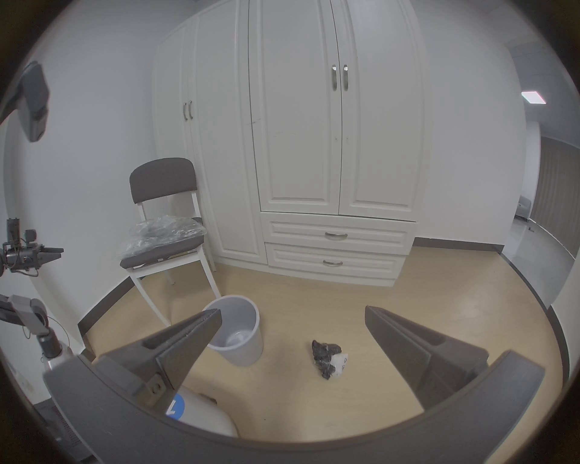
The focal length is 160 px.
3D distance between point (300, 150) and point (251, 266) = 79.4 centimetres
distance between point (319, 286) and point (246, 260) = 50.5 centimetres
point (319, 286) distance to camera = 91.4 centimetres
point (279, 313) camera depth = 75.6 centimetres
